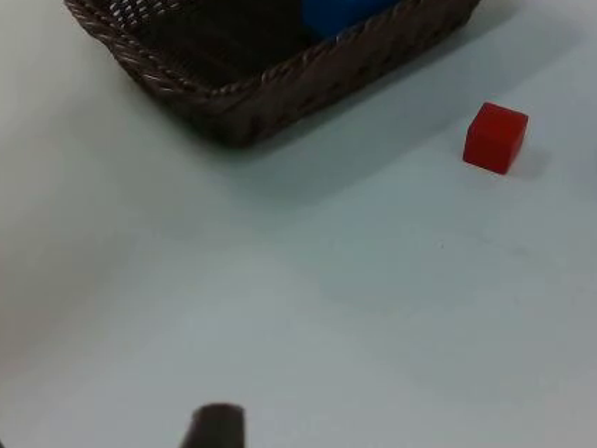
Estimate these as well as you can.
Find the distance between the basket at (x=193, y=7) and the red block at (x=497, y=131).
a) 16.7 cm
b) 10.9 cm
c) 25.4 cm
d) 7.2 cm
c)
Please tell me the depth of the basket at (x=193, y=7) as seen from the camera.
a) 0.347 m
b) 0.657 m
b)
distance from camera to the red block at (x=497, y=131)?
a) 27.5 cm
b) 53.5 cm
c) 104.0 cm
b)
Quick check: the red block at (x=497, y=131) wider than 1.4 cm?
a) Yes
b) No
a)
